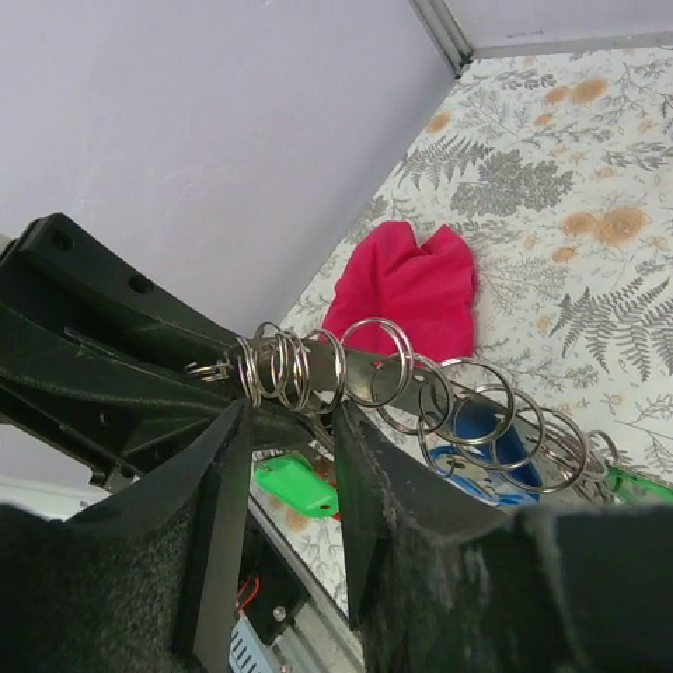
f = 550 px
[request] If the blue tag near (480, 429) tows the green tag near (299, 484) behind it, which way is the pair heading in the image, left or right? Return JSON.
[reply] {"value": "right"}
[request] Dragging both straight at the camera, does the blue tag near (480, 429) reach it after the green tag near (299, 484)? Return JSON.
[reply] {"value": "no"}
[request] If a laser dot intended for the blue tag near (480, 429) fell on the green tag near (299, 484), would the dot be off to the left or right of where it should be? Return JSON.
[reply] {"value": "left"}
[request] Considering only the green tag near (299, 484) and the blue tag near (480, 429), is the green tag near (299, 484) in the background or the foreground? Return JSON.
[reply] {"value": "the background"}
